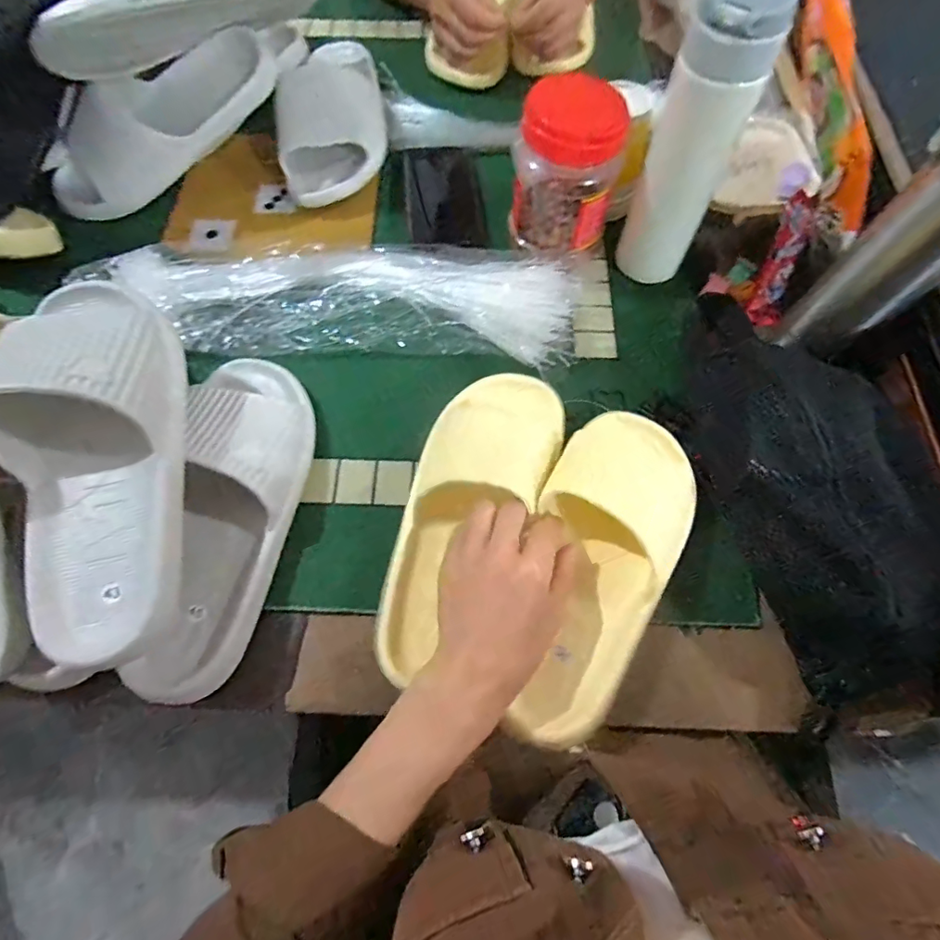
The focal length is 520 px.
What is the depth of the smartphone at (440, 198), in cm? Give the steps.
Opposite edges: (445, 148), (445, 245)
Real size across the line of sight: about 10.2 cm
Size in pixels = 245 - 148 = 97 px
Depth = focal length * real size / size in pixels = 520 * 10.2 / 97 = 54.7 cm
